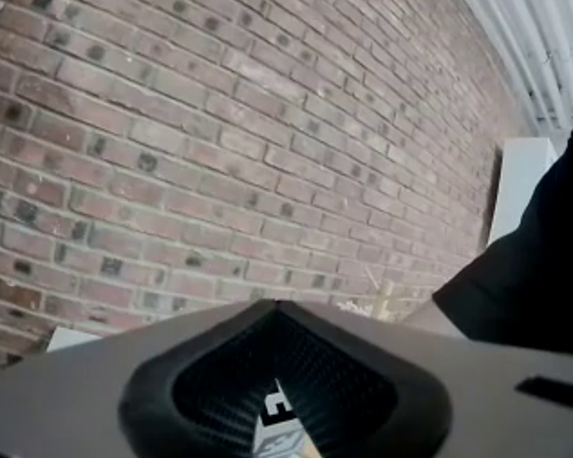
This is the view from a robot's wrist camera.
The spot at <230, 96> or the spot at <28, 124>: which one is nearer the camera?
The spot at <28, 124>.
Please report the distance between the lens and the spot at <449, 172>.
~43.9 inches.
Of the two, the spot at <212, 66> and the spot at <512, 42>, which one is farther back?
The spot at <512, 42>.
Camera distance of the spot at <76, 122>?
~16.5 inches.
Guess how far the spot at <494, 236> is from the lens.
~52.6 inches.
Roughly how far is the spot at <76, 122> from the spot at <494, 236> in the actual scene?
~72.0 inches.
